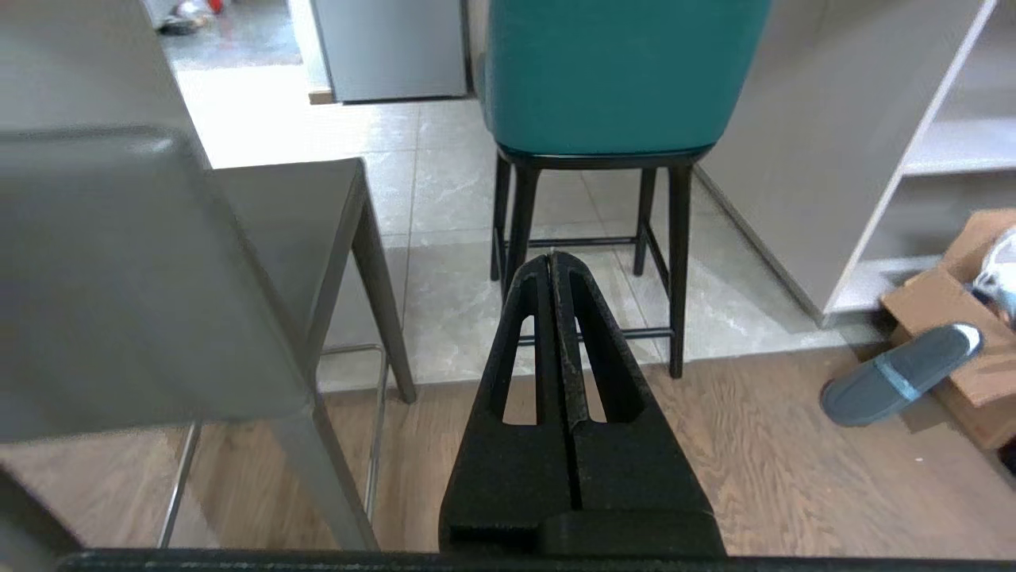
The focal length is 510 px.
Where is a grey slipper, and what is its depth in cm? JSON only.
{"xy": [890, 380], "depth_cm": 98.8}
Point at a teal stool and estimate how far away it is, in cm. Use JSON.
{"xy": [612, 74], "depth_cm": 67.3}
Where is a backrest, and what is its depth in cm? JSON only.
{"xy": [149, 342], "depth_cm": 36.1}
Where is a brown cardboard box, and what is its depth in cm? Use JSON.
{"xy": [933, 303], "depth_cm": 102.9}
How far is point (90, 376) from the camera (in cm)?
37.5
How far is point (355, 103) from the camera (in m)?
2.40
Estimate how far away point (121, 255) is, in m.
0.31
